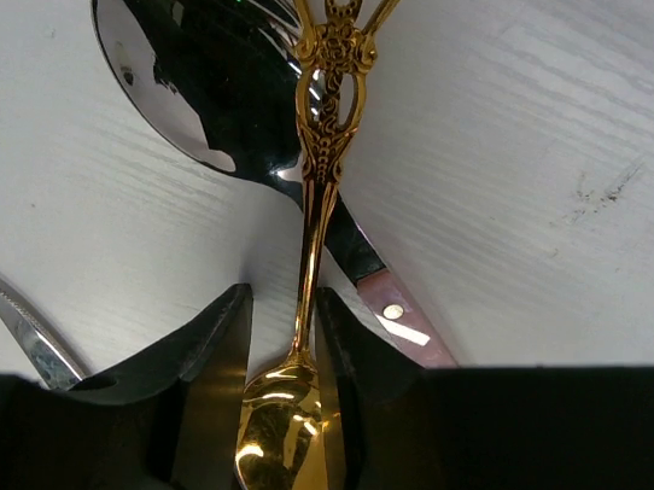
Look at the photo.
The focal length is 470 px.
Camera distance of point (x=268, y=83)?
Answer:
Maybe 0.101 meters.
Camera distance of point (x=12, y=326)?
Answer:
Maybe 0.158 meters.
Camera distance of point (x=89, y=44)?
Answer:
Maybe 0.109 meters.
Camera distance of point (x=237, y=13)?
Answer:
Maybe 0.094 meters.
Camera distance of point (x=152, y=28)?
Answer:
Maybe 0.094 meters.
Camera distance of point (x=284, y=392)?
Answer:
Maybe 0.156 meters.
